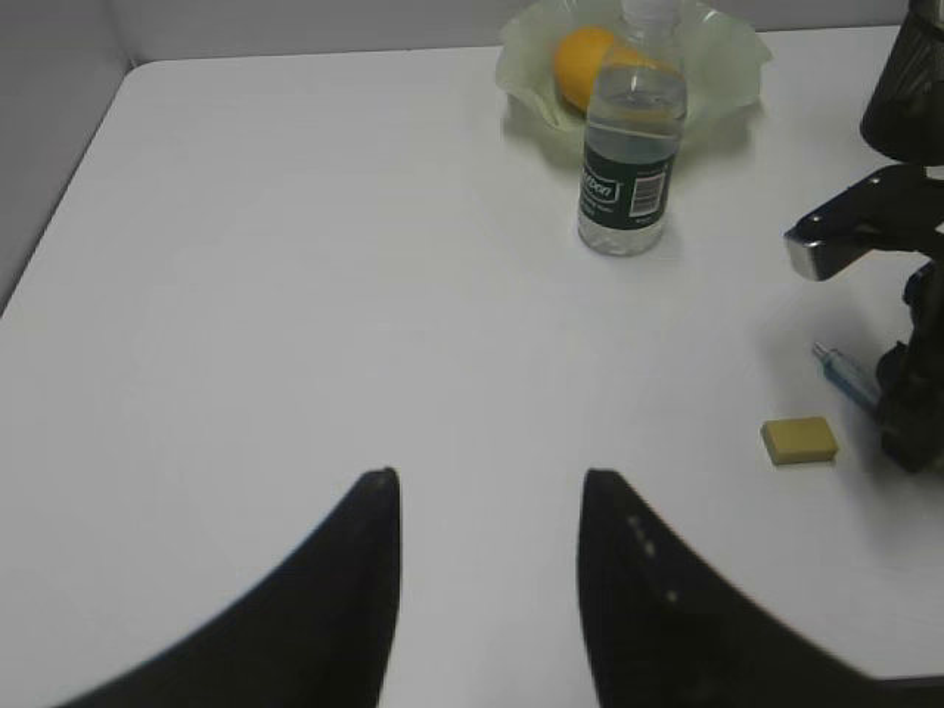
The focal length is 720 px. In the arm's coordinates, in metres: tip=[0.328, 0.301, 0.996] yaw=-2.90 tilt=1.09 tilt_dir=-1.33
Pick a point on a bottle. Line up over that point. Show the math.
Bottle: at (633, 140)
Where the gripper would land: below the image
Offset right in the image ≈ 0.091 m
Offset up in the image ≈ 0.315 m
Image right, in the arm's axes = (cos(yaw), sin(yaw)) = (cos(-2.90), sin(-2.90)) = (-0.971, -0.239)
Image up, in the arm's axes = (-sin(yaw), cos(yaw)) = (0.239, -0.971)
Move = offset right · image right + offset up · image up = 0.091 · (-0.971, -0.239) + 0.315 · (0.239, -0.971) = (-0.013, -0.328) m
New position = tip + move = (0.328, 0.301) + (-0.013, -0.328) = (0.315, -0.027) m
Distance to move = √((-0.013)² + (-0.328)²) = 0.328 m
Lined up already (within 0.02 m)? 0.328 ≥ 0.02, so no
